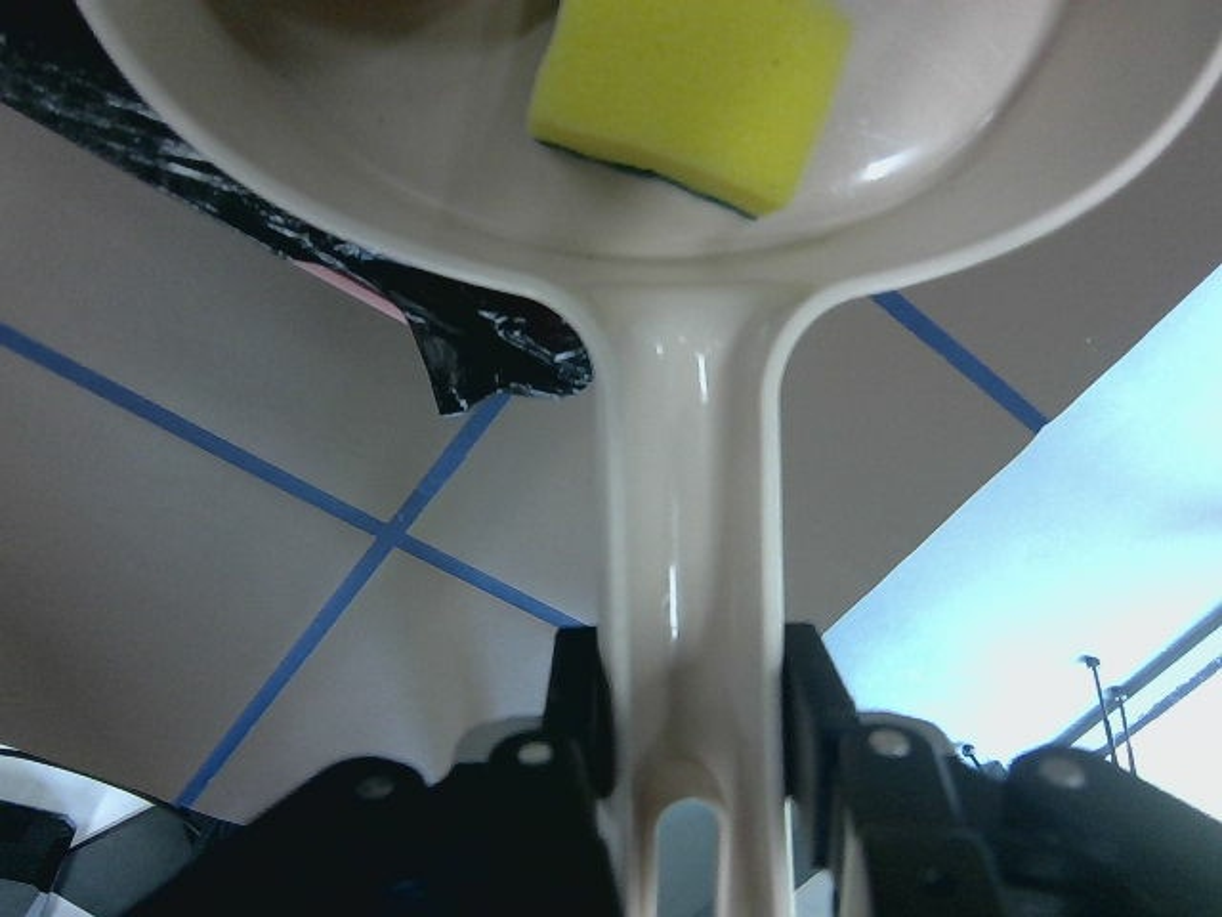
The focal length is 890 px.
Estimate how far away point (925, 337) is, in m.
0.423
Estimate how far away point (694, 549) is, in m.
0.148
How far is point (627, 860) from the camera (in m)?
0.141
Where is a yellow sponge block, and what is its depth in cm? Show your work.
Location: (690, 96)
Opposite edges: (554, 31), (825, 121)
Size in the image = √((825 - 554)² + (121 - 31)²) = 286 px
Real size ≈ 5.7 cm
Depth = focal length × real size / size in the image = 890 × 5.7 / 286 = 17.7 cm
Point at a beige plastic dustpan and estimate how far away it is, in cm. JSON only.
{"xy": [686, 461], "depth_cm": 15.0}
